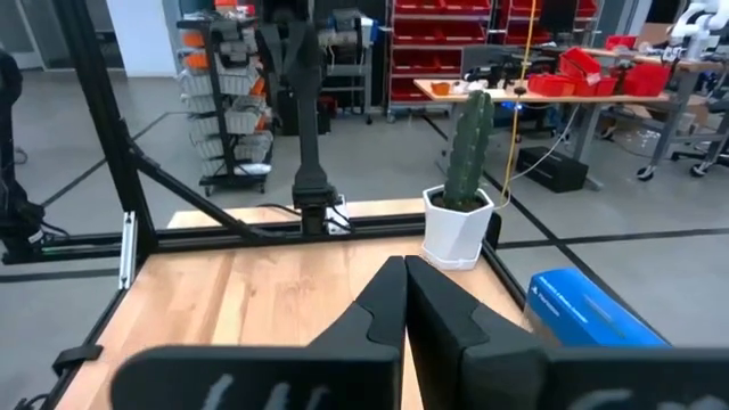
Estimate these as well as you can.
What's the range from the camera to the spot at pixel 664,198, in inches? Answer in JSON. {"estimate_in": 107.2}
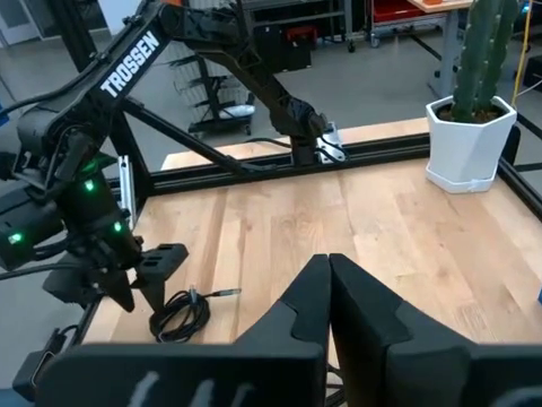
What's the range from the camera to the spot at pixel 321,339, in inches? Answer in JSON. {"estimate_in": 2.4}
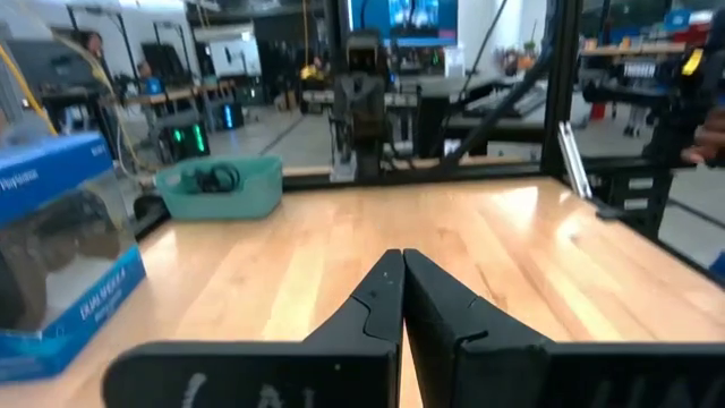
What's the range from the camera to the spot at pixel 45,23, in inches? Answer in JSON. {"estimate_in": 150.2}
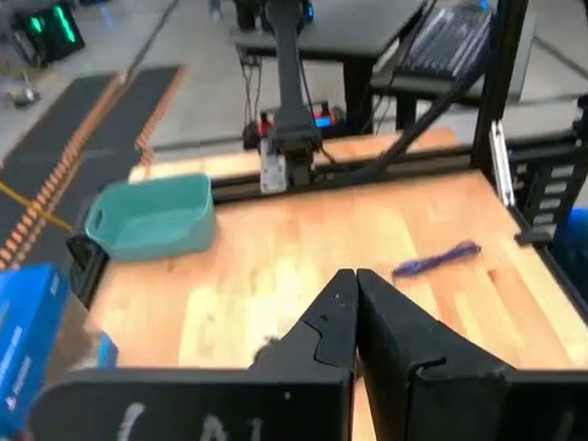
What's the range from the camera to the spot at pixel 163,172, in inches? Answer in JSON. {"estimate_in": 35.7}
